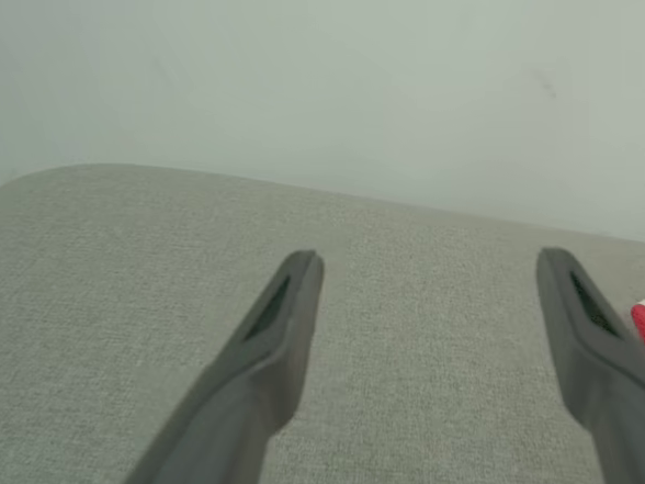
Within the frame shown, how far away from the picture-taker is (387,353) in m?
0.276

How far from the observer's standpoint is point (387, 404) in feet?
0.818

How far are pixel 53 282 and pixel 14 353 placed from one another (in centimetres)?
5.5

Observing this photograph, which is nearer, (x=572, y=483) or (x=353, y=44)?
(x=572, y=483)

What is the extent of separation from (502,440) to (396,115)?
0.435 meters

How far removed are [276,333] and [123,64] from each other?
617mm

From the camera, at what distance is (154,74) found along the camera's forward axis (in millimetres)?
625

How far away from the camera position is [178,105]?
2.099ft

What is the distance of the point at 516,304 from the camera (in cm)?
31.9

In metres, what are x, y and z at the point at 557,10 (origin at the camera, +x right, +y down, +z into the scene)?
(0.244, -0.243, 0.518)

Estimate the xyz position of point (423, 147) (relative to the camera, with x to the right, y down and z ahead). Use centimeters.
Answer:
(11.8, -11.0, 61.2)

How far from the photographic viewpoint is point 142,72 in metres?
0.628

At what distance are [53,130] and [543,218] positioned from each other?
59.7 centimetres

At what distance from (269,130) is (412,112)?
0.548ft

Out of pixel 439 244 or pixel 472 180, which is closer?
pixel 439 244

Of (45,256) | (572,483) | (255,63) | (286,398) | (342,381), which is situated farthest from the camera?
(255,63)

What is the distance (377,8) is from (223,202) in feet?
0.933

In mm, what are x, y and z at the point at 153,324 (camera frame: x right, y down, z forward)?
(-85, 42, 293)

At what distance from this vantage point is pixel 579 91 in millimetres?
551

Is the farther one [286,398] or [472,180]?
[472,180]

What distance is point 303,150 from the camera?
2.100 feet

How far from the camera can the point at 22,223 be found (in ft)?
1.256

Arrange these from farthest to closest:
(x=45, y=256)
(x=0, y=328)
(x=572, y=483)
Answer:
(x=45, y=256) → (x=0, y=328) → (x=572, y=483)
